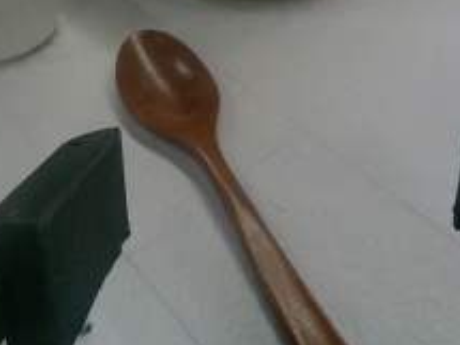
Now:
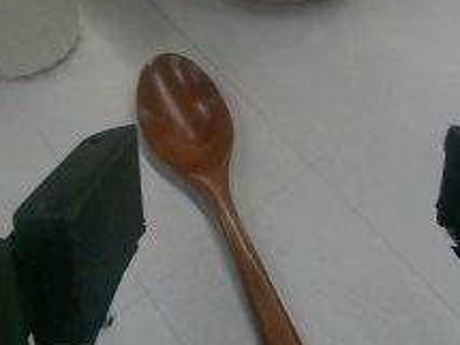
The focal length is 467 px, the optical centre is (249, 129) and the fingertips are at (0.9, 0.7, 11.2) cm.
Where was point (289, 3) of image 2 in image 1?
out of view
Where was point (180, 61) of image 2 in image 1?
[161, 35]
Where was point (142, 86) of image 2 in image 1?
[121, 61]
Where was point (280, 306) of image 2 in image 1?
[288, 264]
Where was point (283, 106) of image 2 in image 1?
[269, 80]
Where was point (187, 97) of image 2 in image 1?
[168, 63]
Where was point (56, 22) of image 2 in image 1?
[31, 3]
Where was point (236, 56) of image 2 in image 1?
[218, 43]
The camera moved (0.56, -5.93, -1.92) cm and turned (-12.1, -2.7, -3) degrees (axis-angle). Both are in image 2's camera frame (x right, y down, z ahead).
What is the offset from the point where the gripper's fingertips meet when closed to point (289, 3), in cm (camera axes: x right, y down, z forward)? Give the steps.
Match in image 1: out of view, so can't triangulate
Depth ≈ 27.6 cm
Right of the camera = (x - centre x) × depth / focal length = (289 - 249) × 27.6 / 467 = 2.4 cm
Down from the camera = (y - centre y) × depth / focal length = (3 - 129) × 27.6 / 467 = -7.4 cm
Offset = (right, down, depth) - fingertips = (2.4, -7.4, 27.6) - (0.9, 0.7, 11.2) = (1.5, -8.1, 16.4) cm
Between the fingers? no
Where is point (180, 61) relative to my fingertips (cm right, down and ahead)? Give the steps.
Match in image 1: (161, 35)
Lens distortion: small
Corrected for the turn = (161, 35) rotated by (12.1, 2.7, 3) degrees = (186, -77)
Parallax in y = -77 - 61 = -138 px
Pixels from centre = -77 - 129 = -206 px
Depth = (focal length × move down - pixels from centre × move ahead) / parallax = (467 × (-5.93) - (-206) × (-1.92)) / (-138) = (-2769.31 - 395.52) / (-138) = -3164.83 / (-138) = 22.9 cm
Right of the camera = (x - centre x) × depth / focal length = (180 - 249) × 22.9 / 467 = -3.4 cm
Down from the camera = (y - centre y) × depth / focal length = (61 - 129) × 22.9 / 467 = -3.3 cm
Offset = (right, down, depth) - fingertips = (-3.4, -3.3, 22.9) - (0.9, 0.7, 11.2) = (-4.3, -4.0, 11.7) cm
Between the fingers? no
